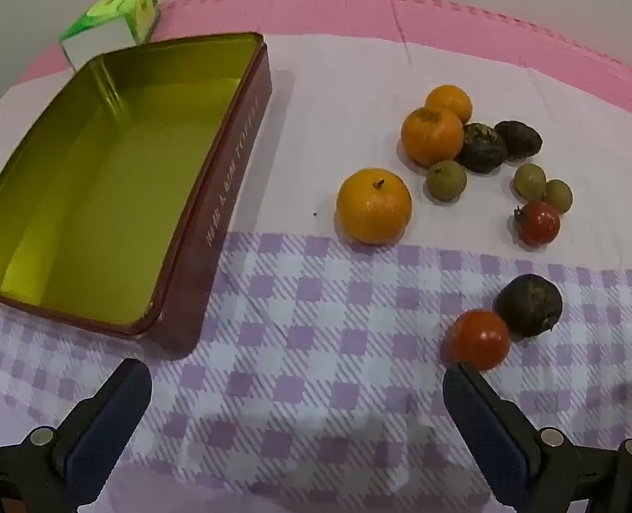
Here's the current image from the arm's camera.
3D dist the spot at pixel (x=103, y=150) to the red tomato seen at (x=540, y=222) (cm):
32.4
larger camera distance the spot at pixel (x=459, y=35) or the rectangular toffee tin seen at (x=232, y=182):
spot at pixel (x=459, y=35)
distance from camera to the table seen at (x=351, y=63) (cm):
28.7
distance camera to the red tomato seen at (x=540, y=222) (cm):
17.8
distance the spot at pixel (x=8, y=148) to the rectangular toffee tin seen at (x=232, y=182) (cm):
30.8
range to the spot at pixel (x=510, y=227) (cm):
20.1
